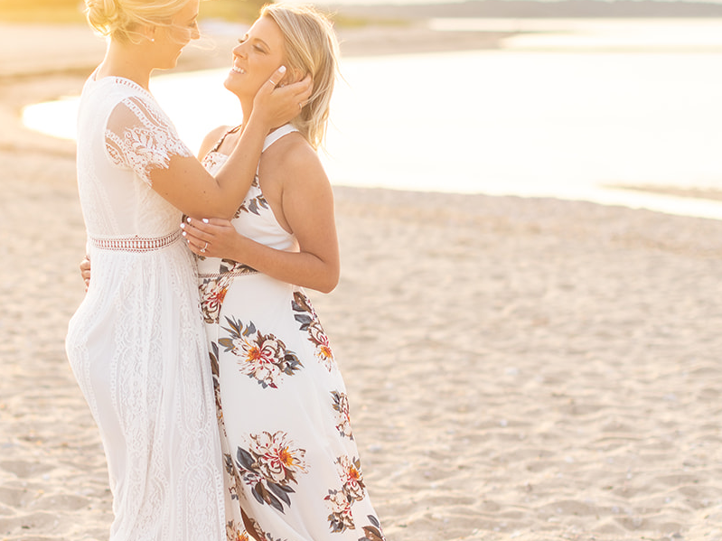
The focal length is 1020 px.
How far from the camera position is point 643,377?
6891mm

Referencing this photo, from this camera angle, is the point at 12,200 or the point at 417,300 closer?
the point at 417,300

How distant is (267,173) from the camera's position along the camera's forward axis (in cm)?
286

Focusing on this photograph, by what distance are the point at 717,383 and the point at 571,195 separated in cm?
996

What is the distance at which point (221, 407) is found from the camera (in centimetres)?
292

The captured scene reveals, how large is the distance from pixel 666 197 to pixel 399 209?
5314 mm

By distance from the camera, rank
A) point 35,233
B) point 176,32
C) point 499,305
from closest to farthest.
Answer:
1. point 176,32
2. point 499,305
3. point 35,233

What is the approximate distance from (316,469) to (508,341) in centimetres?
493

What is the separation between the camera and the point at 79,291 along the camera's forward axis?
8494 millimetres

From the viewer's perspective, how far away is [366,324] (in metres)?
8.07

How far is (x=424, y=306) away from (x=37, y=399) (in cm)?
362

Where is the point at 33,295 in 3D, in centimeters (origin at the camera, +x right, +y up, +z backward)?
(-270, -21, -827)

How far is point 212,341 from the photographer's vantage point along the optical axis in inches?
115

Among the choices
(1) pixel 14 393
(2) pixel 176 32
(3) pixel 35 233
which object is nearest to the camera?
(2) pixel 176 32

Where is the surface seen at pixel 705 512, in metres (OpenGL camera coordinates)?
(1.56, -1.10, -4.83)

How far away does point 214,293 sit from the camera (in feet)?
9.60

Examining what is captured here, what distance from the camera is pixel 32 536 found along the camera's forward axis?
14.3 feet

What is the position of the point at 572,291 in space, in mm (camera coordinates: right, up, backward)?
(1852, -181, -9219)

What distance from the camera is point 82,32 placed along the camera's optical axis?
175ft

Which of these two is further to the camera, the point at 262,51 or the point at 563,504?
the point at 563,504

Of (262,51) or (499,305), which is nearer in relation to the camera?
(262,51)

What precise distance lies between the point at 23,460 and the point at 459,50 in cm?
7561

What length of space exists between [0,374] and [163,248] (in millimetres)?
4015
